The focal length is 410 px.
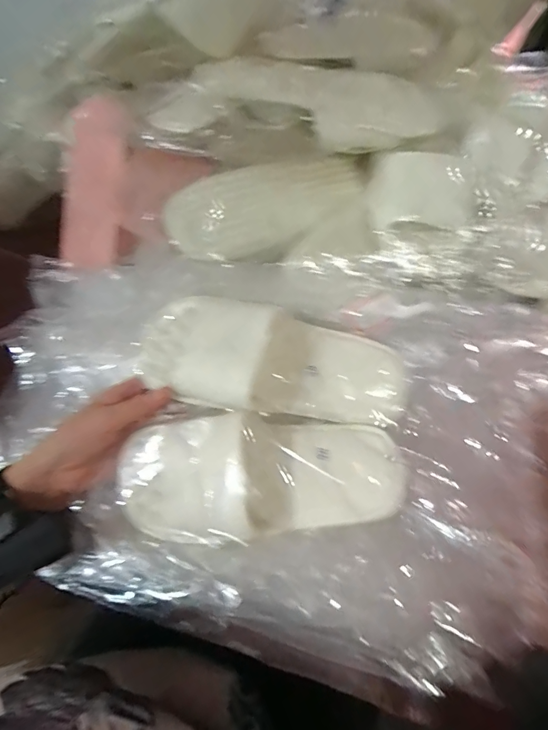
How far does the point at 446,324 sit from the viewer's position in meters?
0.374

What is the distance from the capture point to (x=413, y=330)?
37.9cm

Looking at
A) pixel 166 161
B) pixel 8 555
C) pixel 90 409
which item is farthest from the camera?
pixel 166 161

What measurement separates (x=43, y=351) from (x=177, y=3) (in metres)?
0.346

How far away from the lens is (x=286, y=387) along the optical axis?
361 millimetres

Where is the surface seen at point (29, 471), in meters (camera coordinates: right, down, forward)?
(-0.204, 0.089, 0.342)

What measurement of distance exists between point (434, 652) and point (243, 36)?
601 millimetres

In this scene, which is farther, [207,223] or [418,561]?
[207,223]

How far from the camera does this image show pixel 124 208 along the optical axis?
426 millimetres

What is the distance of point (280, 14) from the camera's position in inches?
18.09

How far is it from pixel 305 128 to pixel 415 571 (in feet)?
1.433

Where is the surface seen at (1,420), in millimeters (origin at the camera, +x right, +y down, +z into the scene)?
(-282, 57, 424)

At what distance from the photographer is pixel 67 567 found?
1.161ft

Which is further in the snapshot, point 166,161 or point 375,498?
point 166,161

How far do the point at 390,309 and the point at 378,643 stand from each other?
26.9 centimetres

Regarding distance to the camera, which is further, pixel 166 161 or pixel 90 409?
pixel 166 161

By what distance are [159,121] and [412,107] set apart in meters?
0.291

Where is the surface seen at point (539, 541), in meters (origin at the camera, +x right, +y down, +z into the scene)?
(0.215, 0.143, 0.333)

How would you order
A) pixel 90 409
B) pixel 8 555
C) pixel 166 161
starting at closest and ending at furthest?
1. pixel 8 555
2. pixel 90 409
3. pixel 166 161

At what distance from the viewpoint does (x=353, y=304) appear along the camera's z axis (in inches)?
14.73

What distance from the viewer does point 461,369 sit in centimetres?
37.5

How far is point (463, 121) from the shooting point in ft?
1.547

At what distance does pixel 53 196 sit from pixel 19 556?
49.6 centimetres
